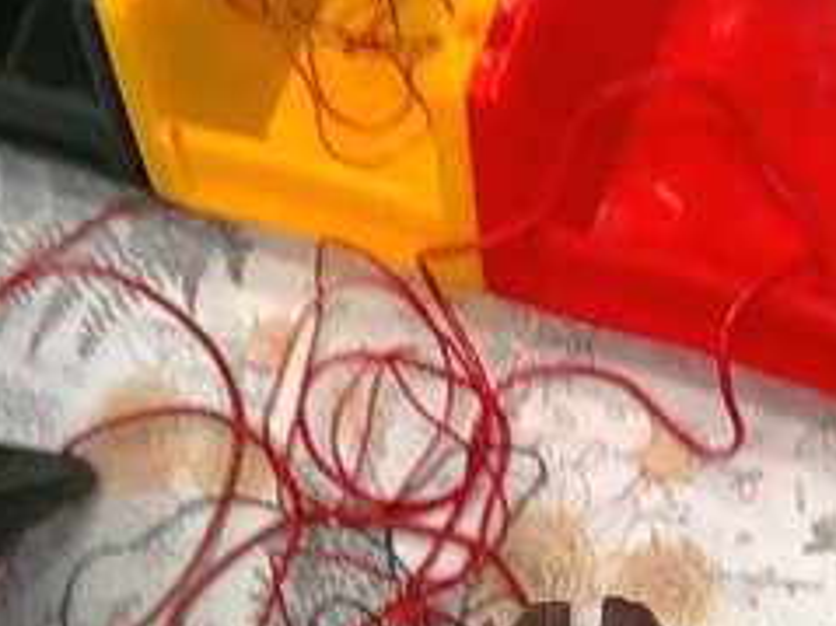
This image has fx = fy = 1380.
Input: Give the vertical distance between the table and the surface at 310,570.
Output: Relative to the table, the height of the surface at 310,570 is 0 mm.
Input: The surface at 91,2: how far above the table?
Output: The surface at 91,2 is 80 mm above the table.
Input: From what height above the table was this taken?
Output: The camera is 369 mm above the table.
